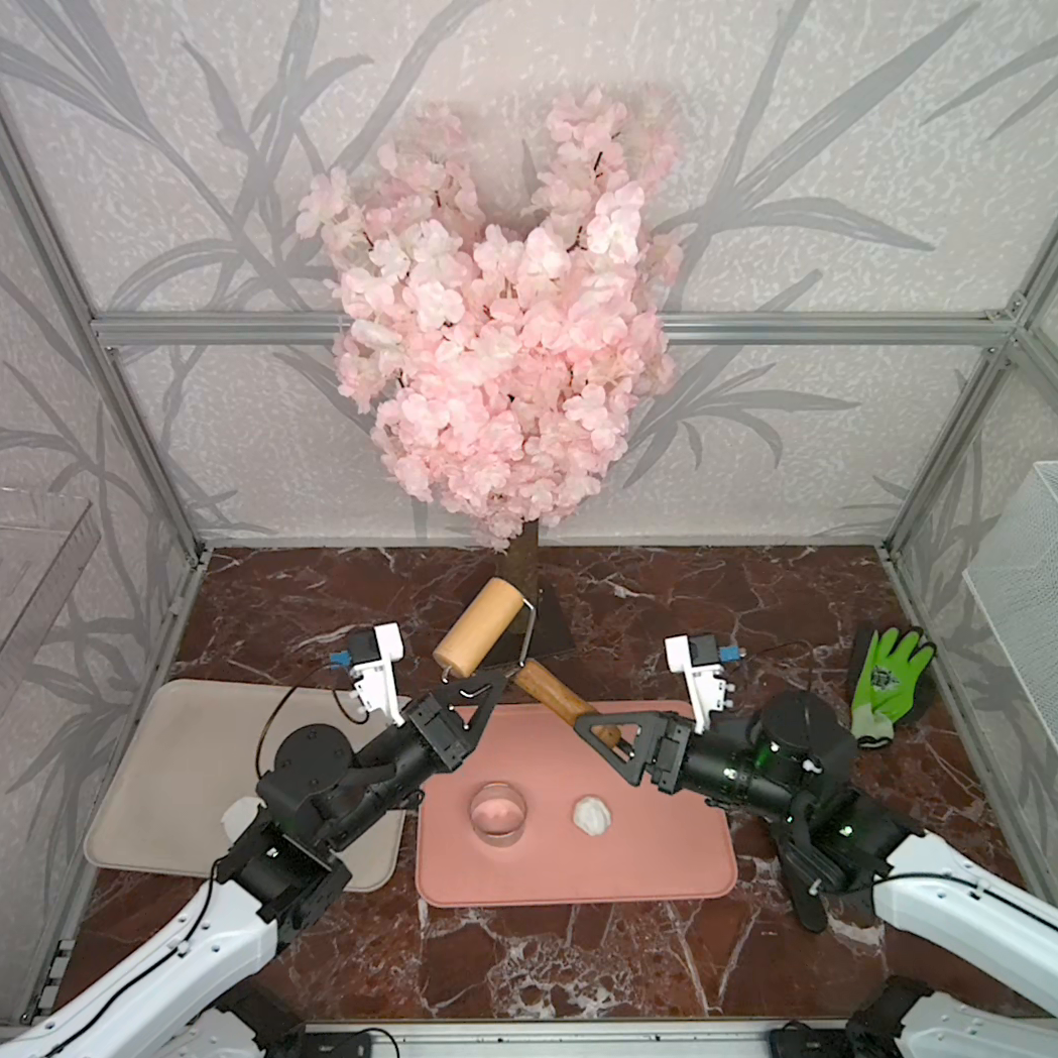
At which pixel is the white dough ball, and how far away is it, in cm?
(591, 816), 89.9 cm
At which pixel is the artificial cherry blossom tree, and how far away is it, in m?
(501, 362), 0.644 m
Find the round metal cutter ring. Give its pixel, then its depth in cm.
(497, 809), 93.7 cm
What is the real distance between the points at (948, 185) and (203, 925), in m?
1.06
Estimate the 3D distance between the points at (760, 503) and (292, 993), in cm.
96.8
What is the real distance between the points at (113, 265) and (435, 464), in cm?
54.6
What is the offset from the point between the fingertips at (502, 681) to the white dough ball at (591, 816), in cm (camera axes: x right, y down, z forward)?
10.5, 18.5, 20.8
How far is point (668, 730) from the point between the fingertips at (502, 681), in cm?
15.6
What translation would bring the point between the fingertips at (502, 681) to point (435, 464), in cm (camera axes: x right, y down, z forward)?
-6.4, -20.3, 0.9
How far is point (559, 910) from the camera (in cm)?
86.0
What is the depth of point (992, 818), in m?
0.94
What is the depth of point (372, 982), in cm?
81.1
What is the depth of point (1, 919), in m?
0.83
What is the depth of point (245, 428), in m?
1.10
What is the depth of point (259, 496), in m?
1.20
